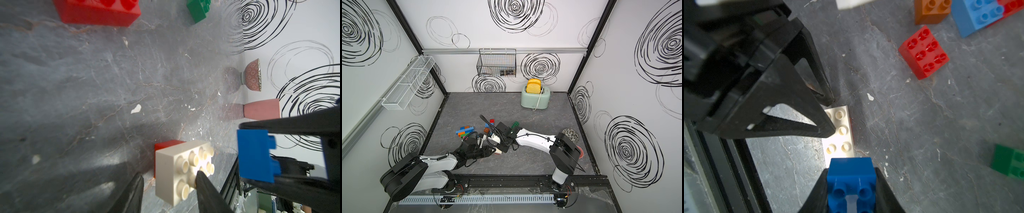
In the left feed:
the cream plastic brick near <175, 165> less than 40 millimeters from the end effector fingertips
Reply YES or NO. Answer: YES
